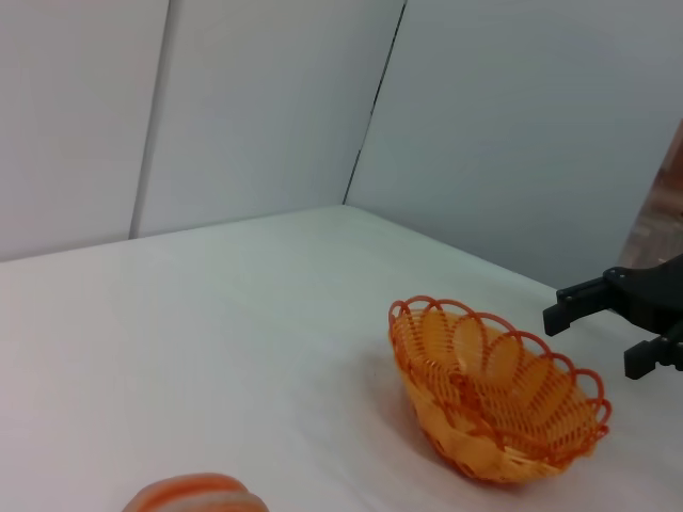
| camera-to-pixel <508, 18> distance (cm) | 77 |
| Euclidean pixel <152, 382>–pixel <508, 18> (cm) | 61 |
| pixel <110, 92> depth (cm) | 48 |
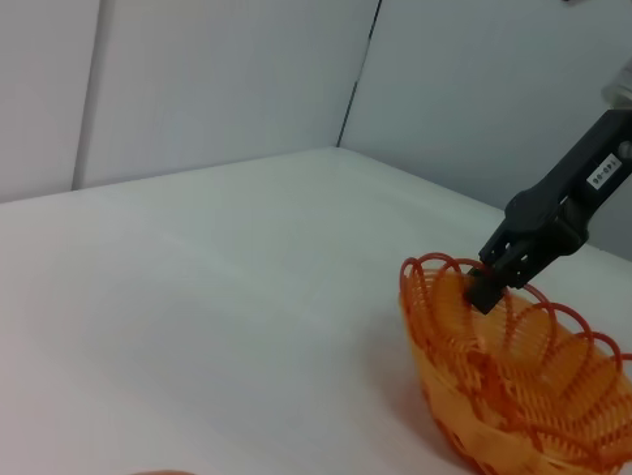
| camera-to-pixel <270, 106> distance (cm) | 73 |
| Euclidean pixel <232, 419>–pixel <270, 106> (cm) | 43 |
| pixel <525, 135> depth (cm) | 81 |
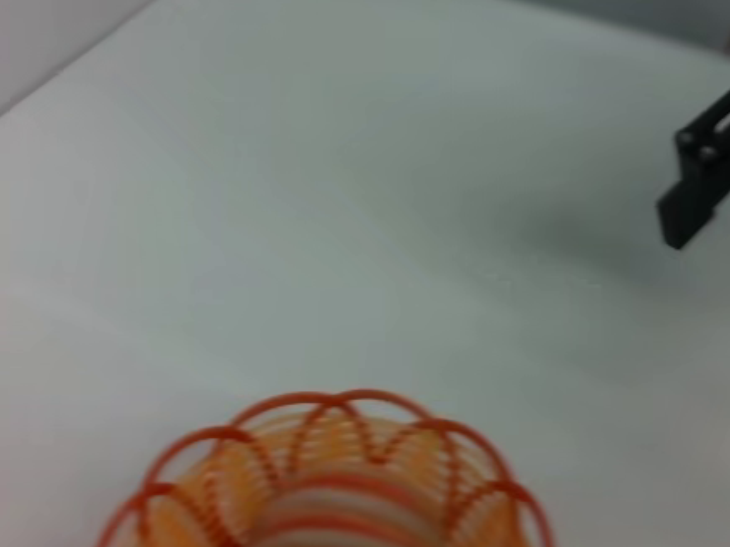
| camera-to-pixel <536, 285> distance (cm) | 47 |
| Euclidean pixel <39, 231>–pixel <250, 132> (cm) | 13 |
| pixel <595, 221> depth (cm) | 51 |
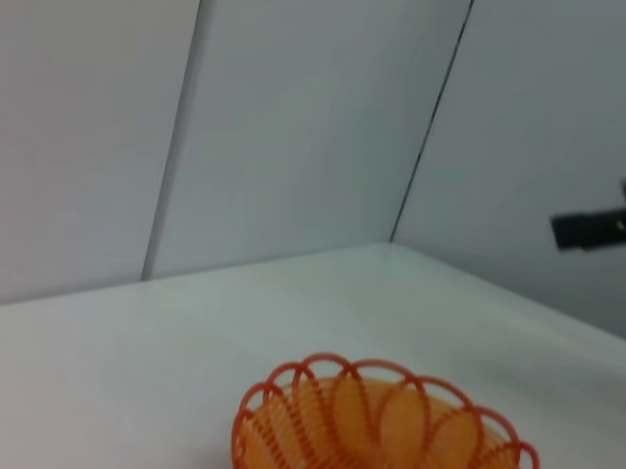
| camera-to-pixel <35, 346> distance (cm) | 44 |
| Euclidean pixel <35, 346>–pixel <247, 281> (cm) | 23 |
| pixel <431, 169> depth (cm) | 88 |
